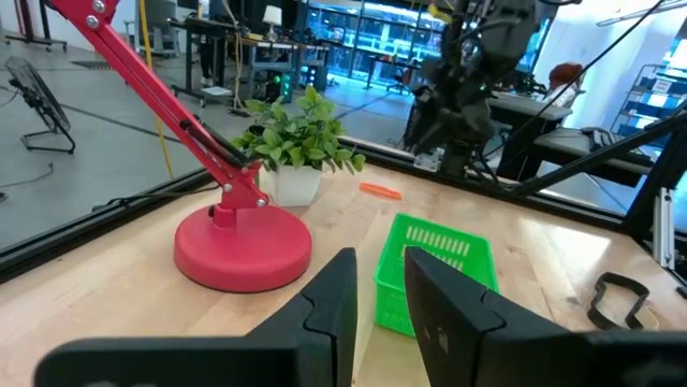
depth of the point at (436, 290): 0.078 m
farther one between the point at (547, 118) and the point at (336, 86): The point at (336, 86)
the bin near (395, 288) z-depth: 0.294 m
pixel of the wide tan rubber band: Not in this picture
